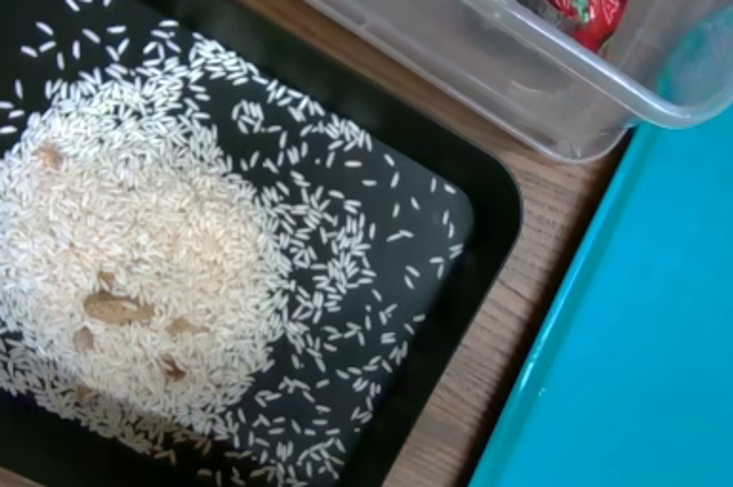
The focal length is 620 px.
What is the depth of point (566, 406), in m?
0.287
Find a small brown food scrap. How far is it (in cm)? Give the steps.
Location: (113, 309)
Endpoints: (84, 301), (149, 317)
Apparent size = sqrt((149 - 84)^2 + (317 - 301)^2) = 67 px
True size: about 2.6 cm
Depth = focal length * true size / apparent size = 620 * 2.6 / 67 = 24.1 cm
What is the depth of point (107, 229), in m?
0.248
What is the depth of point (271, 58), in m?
0.246
